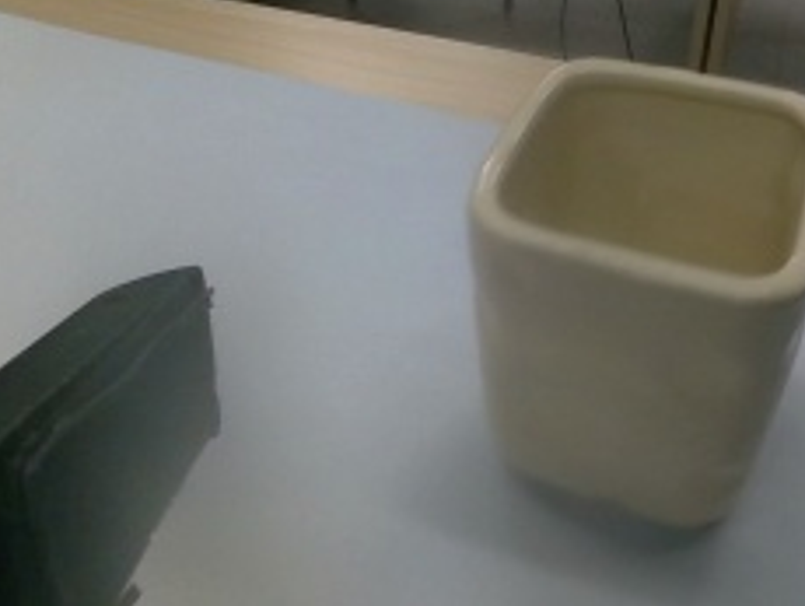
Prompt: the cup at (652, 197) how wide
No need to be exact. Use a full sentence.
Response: The cup at (652, 197) measures 8 cm across.

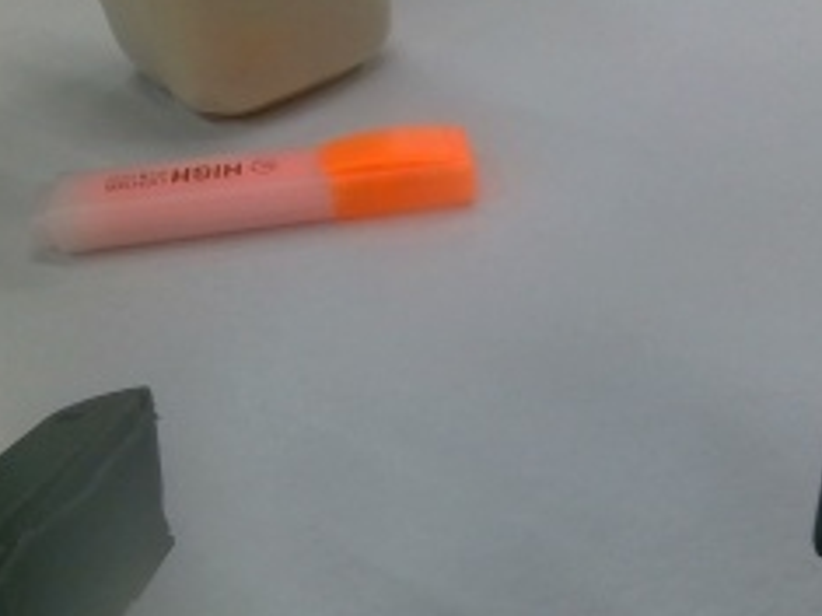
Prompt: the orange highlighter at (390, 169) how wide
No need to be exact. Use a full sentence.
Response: The orange highlighter at (390, 169) measures 2 cm across.

